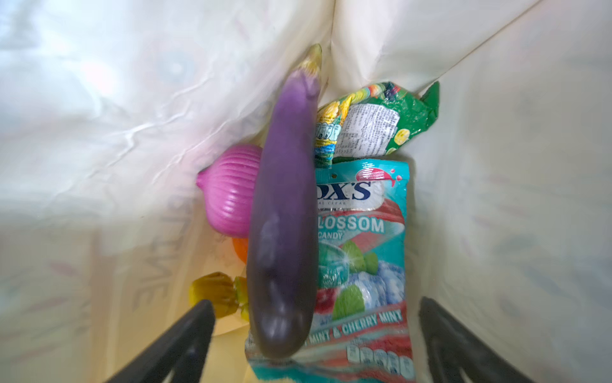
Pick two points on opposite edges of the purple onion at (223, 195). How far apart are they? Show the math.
Actual span ≈ 6.3 cm
Edges: (218, 231), (232, 146)
Span in the image = √((232 − 218)² + (231 − 146)²) = 86 px
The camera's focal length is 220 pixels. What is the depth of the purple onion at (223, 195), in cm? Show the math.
Depth = focal length × actual span ÷ span in the image = 220 × 6.3 ÷ 86 = 16.1 cm
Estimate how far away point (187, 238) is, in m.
0.181
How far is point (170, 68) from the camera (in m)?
0.094
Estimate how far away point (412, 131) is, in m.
0.178
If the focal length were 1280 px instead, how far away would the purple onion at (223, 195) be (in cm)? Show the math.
Depth = focal length × actual span ÷ span in the image = 1280 × 6.3 ÷ 86 = 93.8 cm
